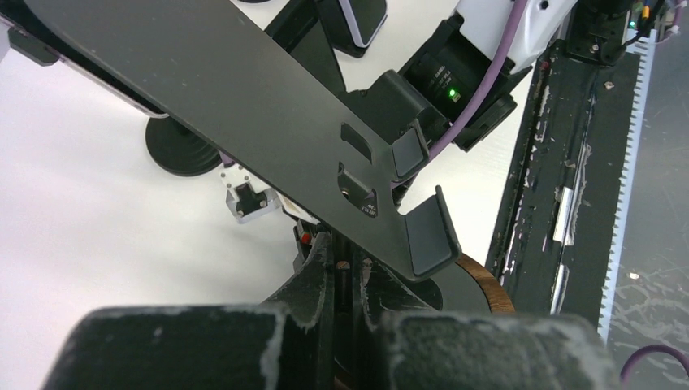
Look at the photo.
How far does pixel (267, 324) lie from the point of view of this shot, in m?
Roughly 0.034 m from the viewpoint.
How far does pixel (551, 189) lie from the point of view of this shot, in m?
Roughly 0.432 m from the viewpoint.
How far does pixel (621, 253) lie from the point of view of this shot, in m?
Roughly 0.411 m from the viewpoint.
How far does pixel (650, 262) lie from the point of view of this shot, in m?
Roughly 0.408 m from the viewpoint.
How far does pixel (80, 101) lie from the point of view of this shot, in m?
Roughly 0.467 m from the viewpoint.
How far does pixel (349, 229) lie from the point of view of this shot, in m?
Roughly 0.081 m from the viewpoint.
